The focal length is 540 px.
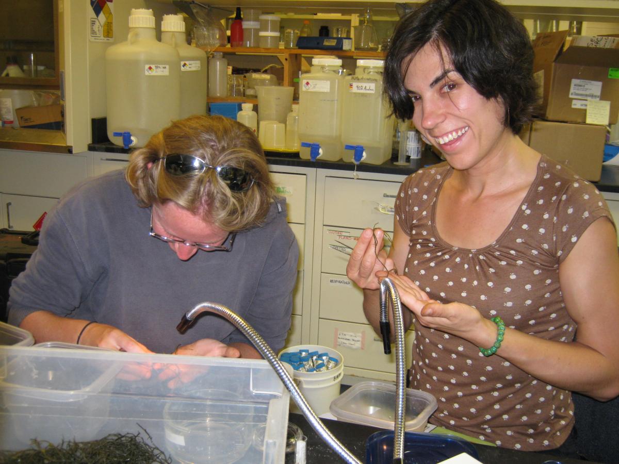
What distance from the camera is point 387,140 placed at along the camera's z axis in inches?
94.0

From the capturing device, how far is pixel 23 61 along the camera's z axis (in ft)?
9.25

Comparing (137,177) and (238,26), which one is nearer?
(137,177)

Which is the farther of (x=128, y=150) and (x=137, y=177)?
(x=128, y=150)

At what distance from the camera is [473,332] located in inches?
39.4

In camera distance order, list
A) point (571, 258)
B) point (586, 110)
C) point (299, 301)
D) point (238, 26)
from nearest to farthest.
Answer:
point (571, 258)
point (586, 110)
point (299, 301)
point (238, 26)

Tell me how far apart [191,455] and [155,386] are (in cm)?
12

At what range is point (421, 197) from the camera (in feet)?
4.26

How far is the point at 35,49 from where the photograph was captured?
2824 millimetres

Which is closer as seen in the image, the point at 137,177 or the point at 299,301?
the point at 137,177

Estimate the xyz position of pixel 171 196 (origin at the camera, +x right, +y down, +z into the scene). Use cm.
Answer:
(-26, -7, 101)

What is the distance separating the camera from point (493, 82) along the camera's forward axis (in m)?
1.06

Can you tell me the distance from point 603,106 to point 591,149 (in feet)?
0.63

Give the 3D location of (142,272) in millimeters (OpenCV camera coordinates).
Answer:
(-362, 88, 1180)

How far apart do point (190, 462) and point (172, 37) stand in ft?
7.21

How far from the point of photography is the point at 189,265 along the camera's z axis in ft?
3.96

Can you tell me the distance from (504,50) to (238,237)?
679 mm

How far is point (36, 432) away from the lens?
0.82 metres

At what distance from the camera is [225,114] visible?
2.76 m

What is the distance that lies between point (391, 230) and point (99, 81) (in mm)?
1482

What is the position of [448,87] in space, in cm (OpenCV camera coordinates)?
(28, -29, 108)

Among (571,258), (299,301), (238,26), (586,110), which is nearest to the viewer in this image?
(571,258)

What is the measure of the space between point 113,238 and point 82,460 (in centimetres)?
49
